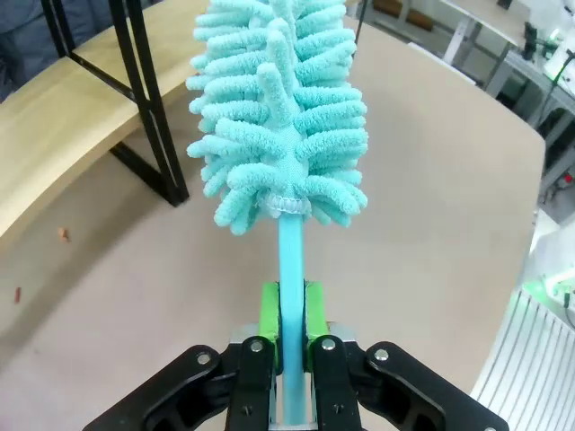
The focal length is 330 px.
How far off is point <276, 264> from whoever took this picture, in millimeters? 369 mm
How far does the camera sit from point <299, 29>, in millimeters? 120 mm
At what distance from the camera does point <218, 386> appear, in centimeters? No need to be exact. 10 cm
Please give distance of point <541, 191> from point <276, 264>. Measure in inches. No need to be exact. 69 in
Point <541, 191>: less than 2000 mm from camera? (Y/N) Y
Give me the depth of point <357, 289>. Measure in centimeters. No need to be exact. 36 cm
